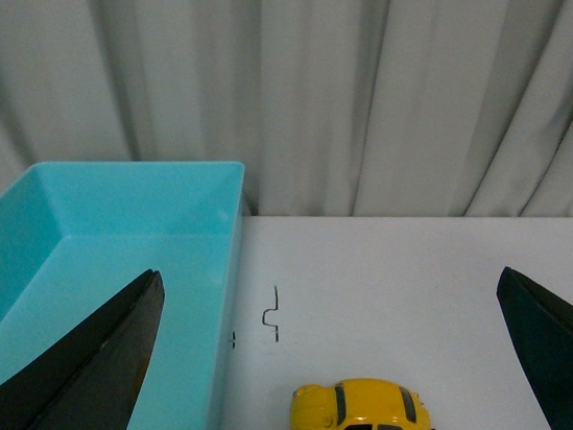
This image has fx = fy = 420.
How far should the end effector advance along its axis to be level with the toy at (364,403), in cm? 10.2 centimetres.
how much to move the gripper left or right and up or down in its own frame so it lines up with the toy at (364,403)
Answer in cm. 4.7 centimetres to the right, 21.5 centimetres down.
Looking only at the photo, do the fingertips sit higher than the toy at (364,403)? Yes.
